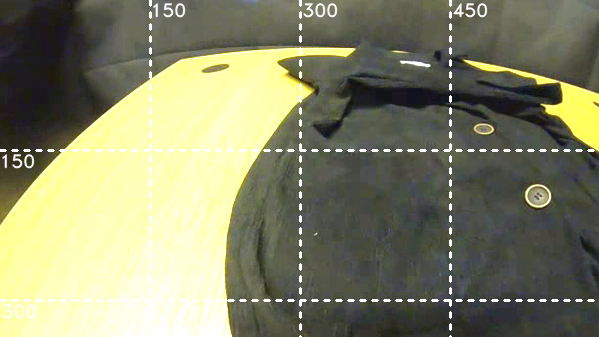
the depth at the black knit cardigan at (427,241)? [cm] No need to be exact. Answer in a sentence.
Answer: Measured from the camera, the black knit cardigan at (427,241) is 17 cm away.
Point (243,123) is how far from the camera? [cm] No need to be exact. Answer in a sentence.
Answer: Point (243,123) lies at roughly 32 cm from the camera.
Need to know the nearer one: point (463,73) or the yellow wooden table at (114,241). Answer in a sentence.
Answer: Between point (463,73) and the yellow wooden table at (114,241), the one more in the foreground is the yellow wooden table at (114,241).
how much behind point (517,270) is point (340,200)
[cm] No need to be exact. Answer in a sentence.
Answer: Point (340,200) sits deeper in the scene than point (517,270), by 6 cm.
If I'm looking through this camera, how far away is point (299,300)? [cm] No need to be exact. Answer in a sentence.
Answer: Relative to the camera, point (299,300) sits at a depth of 14 cm.
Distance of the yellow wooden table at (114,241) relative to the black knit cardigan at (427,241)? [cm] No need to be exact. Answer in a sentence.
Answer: The estimated distance from the yellow wooden table at (114,241) to the black knit cardigan at (427,241) is 22 cm.
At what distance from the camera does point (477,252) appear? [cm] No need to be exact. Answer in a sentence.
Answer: The camera is separated from point (477,252) by 16 cm.
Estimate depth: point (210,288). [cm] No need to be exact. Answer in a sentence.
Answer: The scene depth at point (210,288) is 16 cm.
